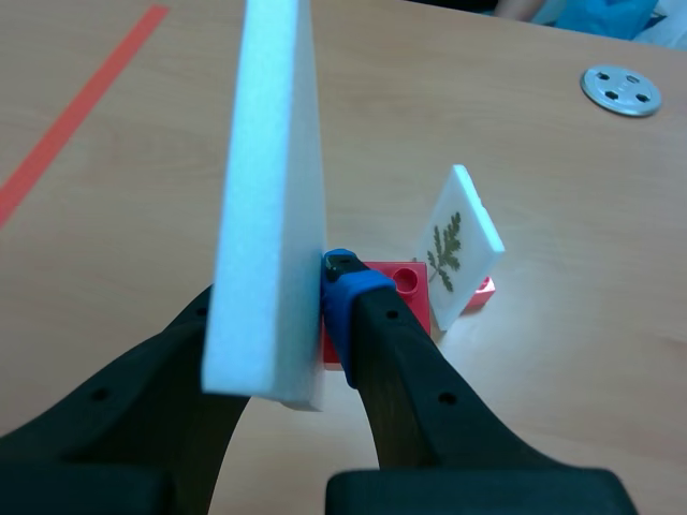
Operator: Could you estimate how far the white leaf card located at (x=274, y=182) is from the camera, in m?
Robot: about 0.067 metres
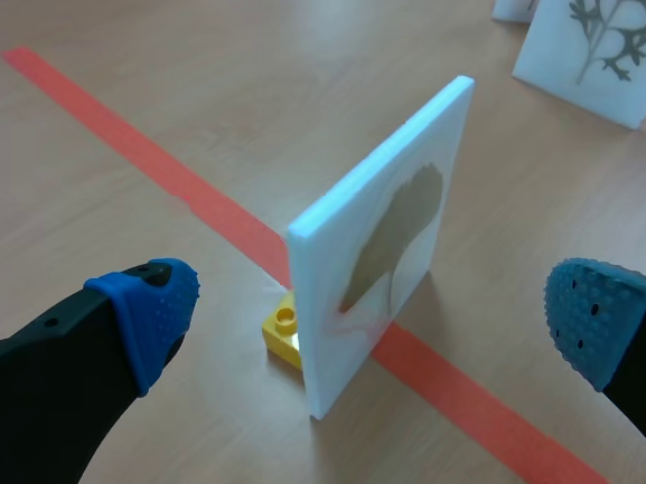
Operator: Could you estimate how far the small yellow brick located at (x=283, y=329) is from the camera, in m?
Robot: about 0.171 metres
